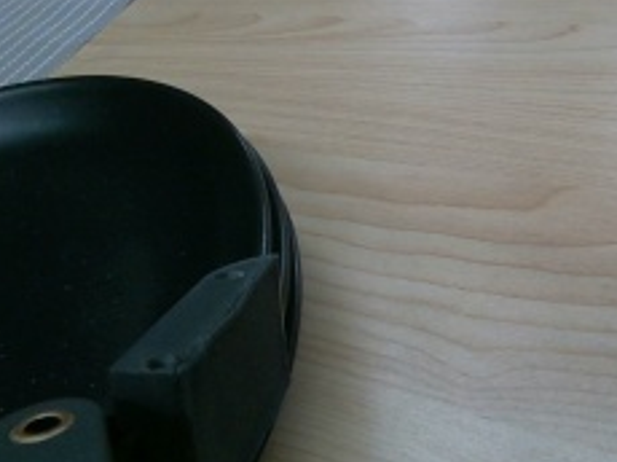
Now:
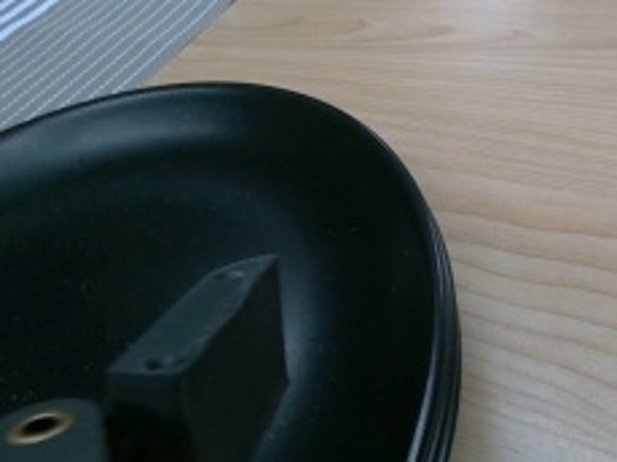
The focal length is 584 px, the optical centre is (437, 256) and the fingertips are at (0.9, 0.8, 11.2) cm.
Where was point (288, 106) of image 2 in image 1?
[155, 97]
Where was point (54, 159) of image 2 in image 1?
out of view
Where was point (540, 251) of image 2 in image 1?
[402, 223]
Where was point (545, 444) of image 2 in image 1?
[391, 398]
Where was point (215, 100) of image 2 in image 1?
[86, 95]
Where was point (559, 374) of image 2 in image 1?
[408, 334]
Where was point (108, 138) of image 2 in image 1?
out of view
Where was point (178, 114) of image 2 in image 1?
[48, 109]
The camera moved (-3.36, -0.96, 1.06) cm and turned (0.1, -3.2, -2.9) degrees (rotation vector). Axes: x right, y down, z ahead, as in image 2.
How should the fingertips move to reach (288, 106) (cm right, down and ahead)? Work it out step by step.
In image 1: (155, 97)
Lens distortion: small
Corrected for the turn = (155, 97) rotated by (-0.1, 3.2, 2.9) degrees = (202, 89)
Shift in x = 202 - 288 = -86 px
Pixels from centre = 202 - 437 = -235 px
Depth = (focal length × move right - pixels from centre × move ahead) / shift = (584 × (-3.36) - (-235) × 1.06) / (-86) = (-1962.24 - (-249.1)) / (-86) = -1713.14 / (-86) = 19.9 cm
Right of the camera = (x - centre x) × depth / focal length = (288 - 437) × 19.9 / 584 = -5.1 cm
Down from the camera = (y - centre y) × depth / focal length = (106 - 256) × 19.9 / 584 = -5.1 cm
Offset = (right, down, depth) - fingertips = (-5.1, -5.1, 19.9) - (0.9, 0.8, 11.2) = (-6.0, -5.9, 8.7) cm
Between the fingers? no
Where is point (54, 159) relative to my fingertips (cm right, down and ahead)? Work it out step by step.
In image 1: out of view, so can't triangulate
Estimated depth ≈ 20.4 cm
Right of the camera = (x - centre x) × depth / focal length = (54 - 437) × 20.4 / 584 = -13.4 cm
Down from the camera = (y - centre y) × depth / focal length = (159 - 256) × 20.4 / 584 = -3.4 cm
Offset = (right, down, depth) - fingertips = (-13.4, -3.4, 20.4) - (0.9, 0.8, 11.2) = (-14.3, -4.2, 9.2) cm
Between the fingers? no
